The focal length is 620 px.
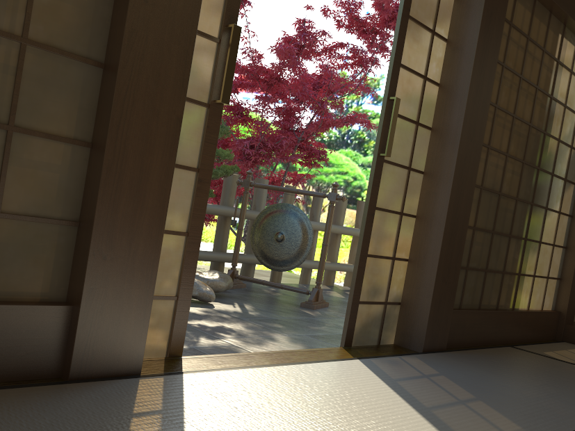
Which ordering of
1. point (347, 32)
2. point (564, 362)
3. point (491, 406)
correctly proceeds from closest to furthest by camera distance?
point (491, 406) → point (564, 362) → point (347, 32)

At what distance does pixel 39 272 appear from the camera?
1864 millimetres

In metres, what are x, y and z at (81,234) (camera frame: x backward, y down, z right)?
(-1.91, 0.06, -0.64)

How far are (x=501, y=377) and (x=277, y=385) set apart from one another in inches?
54.1

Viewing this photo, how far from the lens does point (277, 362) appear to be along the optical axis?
2576mm

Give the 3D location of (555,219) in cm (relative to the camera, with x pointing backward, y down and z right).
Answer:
(-464, 3, 201)

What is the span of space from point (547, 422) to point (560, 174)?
2721 millimetres

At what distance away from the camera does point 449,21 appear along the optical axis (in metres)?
3.49

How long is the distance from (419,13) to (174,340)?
2118 mm

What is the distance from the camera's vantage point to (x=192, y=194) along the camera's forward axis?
2373 mm

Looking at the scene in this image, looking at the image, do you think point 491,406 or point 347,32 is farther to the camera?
point 347,32

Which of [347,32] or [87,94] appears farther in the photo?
[347,32]

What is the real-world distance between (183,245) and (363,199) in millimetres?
8299

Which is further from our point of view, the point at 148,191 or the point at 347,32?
the point at 347,32

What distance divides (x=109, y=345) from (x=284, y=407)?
23.4 inches

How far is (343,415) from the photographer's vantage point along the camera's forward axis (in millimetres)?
1979

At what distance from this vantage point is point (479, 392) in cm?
262

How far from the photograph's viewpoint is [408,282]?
11.3ft

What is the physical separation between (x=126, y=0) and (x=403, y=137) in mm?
1827

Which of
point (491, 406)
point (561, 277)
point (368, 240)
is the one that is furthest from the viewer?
point (561, 277)

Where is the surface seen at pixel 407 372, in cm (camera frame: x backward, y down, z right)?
(-277, 71, 54)

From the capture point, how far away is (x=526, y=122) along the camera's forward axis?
4077mm

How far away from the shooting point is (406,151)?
3349 millimetres
